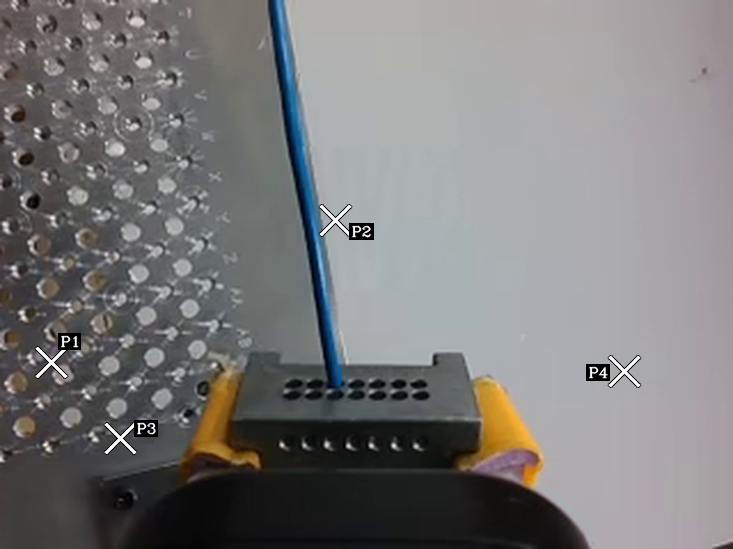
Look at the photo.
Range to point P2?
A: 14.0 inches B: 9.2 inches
A: 14.0 inches
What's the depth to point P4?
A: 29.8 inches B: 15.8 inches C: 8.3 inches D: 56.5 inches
B: 15.8 inches
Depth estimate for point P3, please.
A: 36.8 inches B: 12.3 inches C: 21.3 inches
B: 12.3 inches
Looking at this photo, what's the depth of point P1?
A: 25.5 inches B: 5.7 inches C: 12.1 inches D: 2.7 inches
C: 12.1 inches
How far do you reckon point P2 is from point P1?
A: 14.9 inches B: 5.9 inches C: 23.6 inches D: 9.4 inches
B: 5.9 inches
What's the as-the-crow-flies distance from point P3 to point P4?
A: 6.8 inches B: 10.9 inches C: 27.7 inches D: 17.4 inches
B: 10.9 inches
